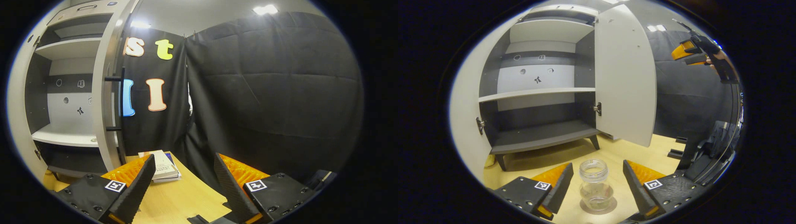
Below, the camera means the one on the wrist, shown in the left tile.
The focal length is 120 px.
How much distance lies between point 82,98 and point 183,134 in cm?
92.4

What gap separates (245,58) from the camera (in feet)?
2.195

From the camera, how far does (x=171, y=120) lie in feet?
3.487

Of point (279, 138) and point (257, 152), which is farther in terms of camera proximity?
point (257, 152)

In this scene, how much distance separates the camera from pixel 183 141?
3.785ft

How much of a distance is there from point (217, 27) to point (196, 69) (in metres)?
0.488

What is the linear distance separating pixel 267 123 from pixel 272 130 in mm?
51

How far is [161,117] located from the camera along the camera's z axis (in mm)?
1005

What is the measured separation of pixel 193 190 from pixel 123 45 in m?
0.876

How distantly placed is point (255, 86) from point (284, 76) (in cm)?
19.7

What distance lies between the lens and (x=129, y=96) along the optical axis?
733 millimetres

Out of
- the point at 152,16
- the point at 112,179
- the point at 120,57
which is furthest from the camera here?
the point at 152,16

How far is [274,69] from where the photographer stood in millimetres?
554

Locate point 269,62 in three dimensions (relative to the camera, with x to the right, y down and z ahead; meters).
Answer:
(0.431, -0.320, 0.561)

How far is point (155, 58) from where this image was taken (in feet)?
3.004

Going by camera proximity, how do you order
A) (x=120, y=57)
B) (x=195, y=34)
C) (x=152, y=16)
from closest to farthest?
(x=120, y=57)
(x=195, y=34)
(x=152, y=16)

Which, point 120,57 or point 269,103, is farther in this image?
point 269,103

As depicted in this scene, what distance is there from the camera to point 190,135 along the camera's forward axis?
1.106m

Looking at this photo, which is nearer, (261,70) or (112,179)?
(112,179)

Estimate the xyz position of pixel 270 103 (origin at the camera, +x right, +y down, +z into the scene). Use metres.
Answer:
(0.415, -0.051, 0.599)

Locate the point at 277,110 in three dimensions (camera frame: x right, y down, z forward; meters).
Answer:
(0.446, -0.002, 0.577)

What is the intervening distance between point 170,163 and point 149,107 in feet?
1.761

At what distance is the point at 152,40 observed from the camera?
864mm
